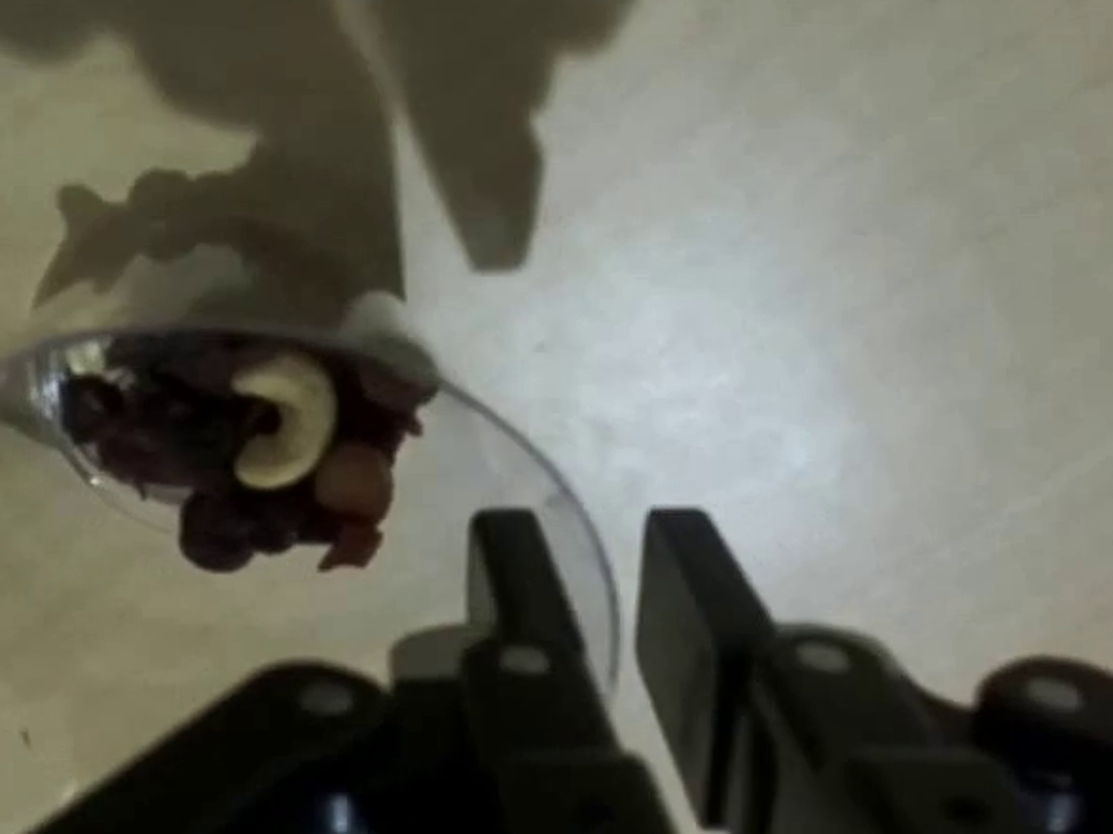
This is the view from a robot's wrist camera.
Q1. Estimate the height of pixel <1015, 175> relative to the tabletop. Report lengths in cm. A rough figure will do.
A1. approx. 0 centimeters

